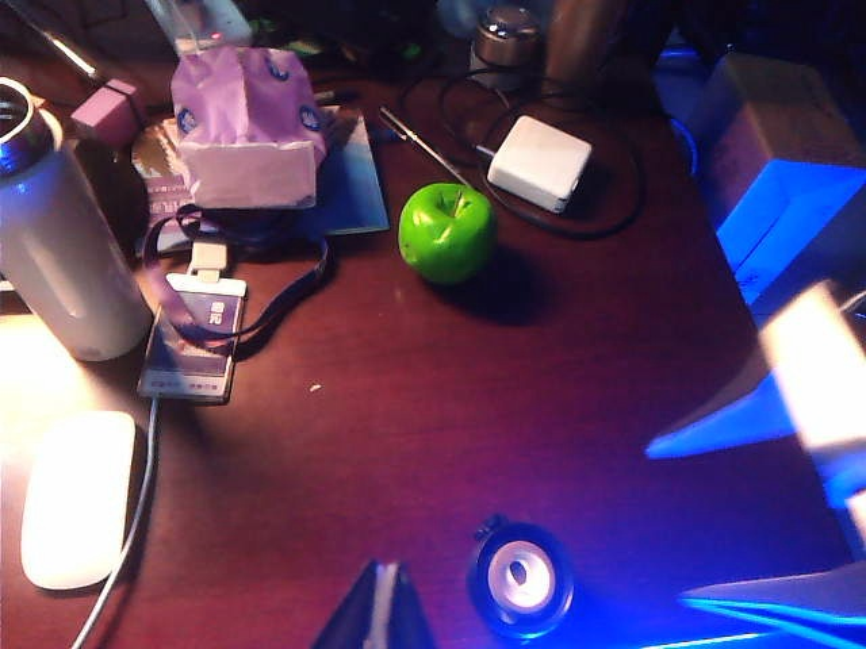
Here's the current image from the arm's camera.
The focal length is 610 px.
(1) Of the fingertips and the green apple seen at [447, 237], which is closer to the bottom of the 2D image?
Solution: The fingertips
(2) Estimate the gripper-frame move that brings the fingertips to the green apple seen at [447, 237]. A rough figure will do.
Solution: 1 cm to the right, 9 cm down, 38 cm forward
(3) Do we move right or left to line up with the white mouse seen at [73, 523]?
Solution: Left
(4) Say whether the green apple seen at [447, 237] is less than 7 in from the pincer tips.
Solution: No
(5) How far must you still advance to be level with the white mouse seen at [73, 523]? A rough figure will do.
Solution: 21 cm
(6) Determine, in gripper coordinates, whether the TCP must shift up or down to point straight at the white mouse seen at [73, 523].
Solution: Down
